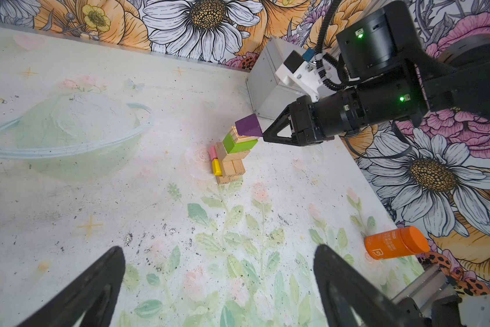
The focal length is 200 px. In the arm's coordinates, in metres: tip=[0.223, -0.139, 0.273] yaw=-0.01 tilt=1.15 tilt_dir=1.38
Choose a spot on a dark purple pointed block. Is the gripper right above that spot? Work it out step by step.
Dark purple pointed block: pixel (248, 125)
Where the gripper would land: (151, 292)
Error right in the image: about 0.111 m
Error up in the image: about 0.230 m
Image right, in the arm's axes = (cos(yaw), sin(yaw)) = (cos(-0.01), sin(-0.01)) = (1.000, -0.010)
Image up, in the arm's axes = (-sin(yaw), cos(yaw)) = (0.010, 1.000)
Move = error right * image right + error up * image up = 0.111 * (1.000, -0.010) + 0.230 * (0.010, 1.000) = (0.113, 0.229) m
New position = tip + move = (0.223, -0.139) + (0.113, 0.229) = (0.336, 0.090) m
Distance to move = sqrt(0.113^2 + 0.229^2) = 0.255 m
Lined up (within 0.02 m)? 0.255 >= 0.02, so no
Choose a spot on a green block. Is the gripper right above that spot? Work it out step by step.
Green block: pixel (234, 147)
Where the gripper would land: (151, 292)
Error right in the image: about 0.101 m
Error up in the image: about 0.208 m
Image right, in the arm's axes = (cos(yaw), sin(yaw)) = (cos(-0.01), sin(-0.01)) = (1.000, -0.010)
Image up, in the arm's axes = (-sin(yaw), cos(yaw)) = (0.010, 1.000)
Move = error right * image right + error up * image up = 0.101 * (1.000, -0.010) + 0.208 * (0.010, 1.000) = (0.103, 0.207) m
New position = tip + move = (0.223, -0.139) + (0.103, 0.207) = (0.326, 0.068) m
Distance to move = sqrt(0.103^2 + 0.207^2) = 0.231 m
Lined up (within 0.02 m)? 0.231 >= 0.02, so no
